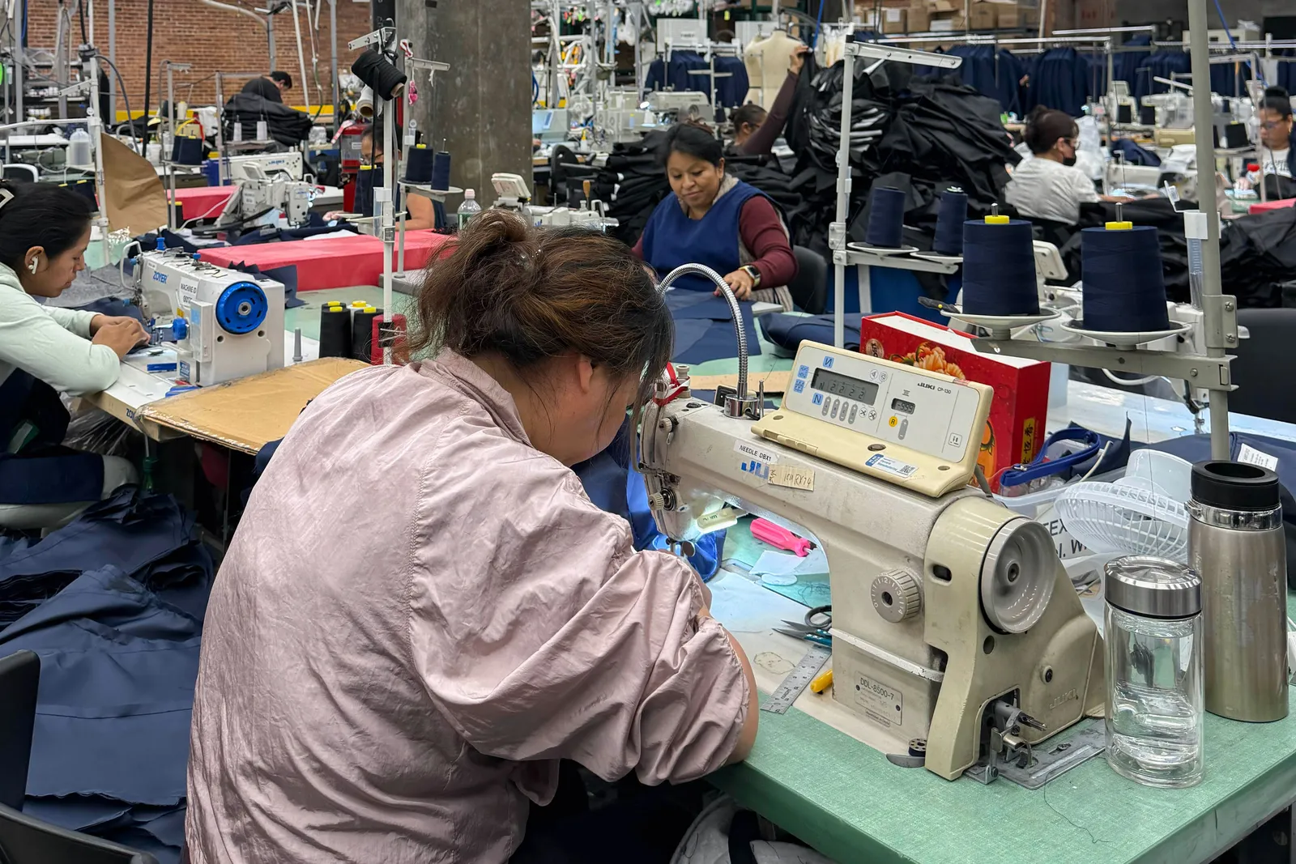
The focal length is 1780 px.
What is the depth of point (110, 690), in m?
1.903
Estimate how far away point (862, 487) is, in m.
1.661
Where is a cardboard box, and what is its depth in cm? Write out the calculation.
Position in the image: (971, 365)
Opposite edges: (872, 315), (1043, 434)
Size in pixels = sqrt((1043 - 872)**2 + (434 - 315)**2) = 208 px
Real size ~ 25.0 cm
Distance = focal length * real size / size in pixels = 1780 * 25.0 / 208 = 213.9 cm
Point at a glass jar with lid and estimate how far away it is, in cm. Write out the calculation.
Position in the image: (1153, 670)
Opposite edges: (1148, 556), (1159, 784)
Size in pixels = sqrt((1159 - 1148)**2 + (784 - 556)**2) = 228 px
Real size ~ 20.3 cm
Distance = focal length * real size / size in pixels = 1780 * 20.3 / 228 = 158.5 cm
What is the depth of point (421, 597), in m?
1.499
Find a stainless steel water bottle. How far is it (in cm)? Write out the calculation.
Position in the image: (1241, 589)
Opposite edges: (1230, 464), (1251, 721)
Size in pixels = sqrt((1251 - 1230)**2 + (721 - 464)**2) = 258 px
Real size ~ 23.5 cm
Distance = focal length * real size / size in pixels = 1780 * 23.5 / 258 = 162.1 cm
